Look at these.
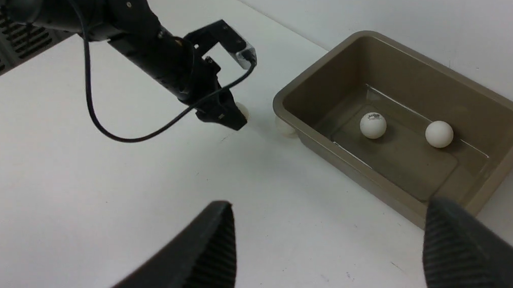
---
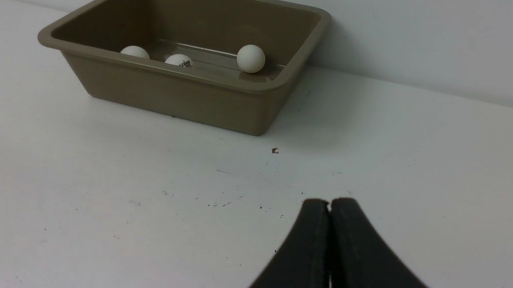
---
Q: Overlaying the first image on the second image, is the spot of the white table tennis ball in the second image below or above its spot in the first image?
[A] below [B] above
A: B
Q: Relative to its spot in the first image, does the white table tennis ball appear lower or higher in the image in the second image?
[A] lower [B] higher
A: B
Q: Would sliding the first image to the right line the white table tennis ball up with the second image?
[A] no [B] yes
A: A
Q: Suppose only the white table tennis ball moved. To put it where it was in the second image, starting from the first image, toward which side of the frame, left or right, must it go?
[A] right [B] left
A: B
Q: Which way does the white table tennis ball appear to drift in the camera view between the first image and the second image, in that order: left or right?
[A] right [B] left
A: B
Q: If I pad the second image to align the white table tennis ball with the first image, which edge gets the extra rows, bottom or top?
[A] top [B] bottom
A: A
